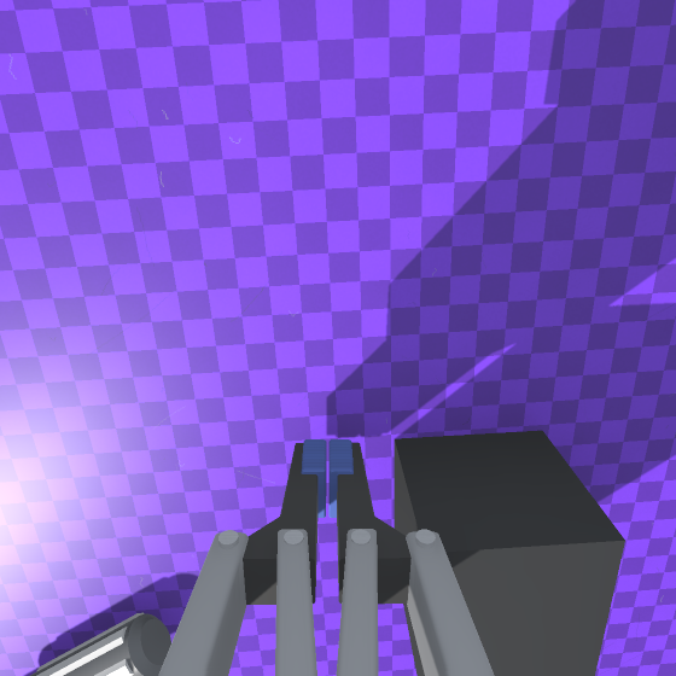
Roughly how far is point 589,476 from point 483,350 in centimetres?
6.6

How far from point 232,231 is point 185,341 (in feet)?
0.122

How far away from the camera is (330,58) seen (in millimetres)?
131

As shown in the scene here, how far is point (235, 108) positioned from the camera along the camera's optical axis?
0.442 feet

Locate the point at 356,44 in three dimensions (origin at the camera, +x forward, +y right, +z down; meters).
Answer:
(0.131, 0.005, -0.074)

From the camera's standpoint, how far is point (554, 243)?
0.152m

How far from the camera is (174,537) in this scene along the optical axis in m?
0.187

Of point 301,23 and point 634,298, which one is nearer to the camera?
point 301,23

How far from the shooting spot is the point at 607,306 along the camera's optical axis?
0.161m

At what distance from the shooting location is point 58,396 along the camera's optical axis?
16.4cm

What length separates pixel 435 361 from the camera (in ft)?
0.542

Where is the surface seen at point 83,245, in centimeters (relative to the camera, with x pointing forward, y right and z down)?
(14.6, -7.1, -2.6)

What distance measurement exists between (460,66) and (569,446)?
126 mm

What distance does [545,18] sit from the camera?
0.428 ft

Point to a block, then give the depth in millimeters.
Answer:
[514,546], 130 millimeters

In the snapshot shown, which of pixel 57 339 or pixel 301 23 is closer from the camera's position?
pixel 301 23

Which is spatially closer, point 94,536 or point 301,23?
point 301,23

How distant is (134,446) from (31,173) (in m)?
0.087
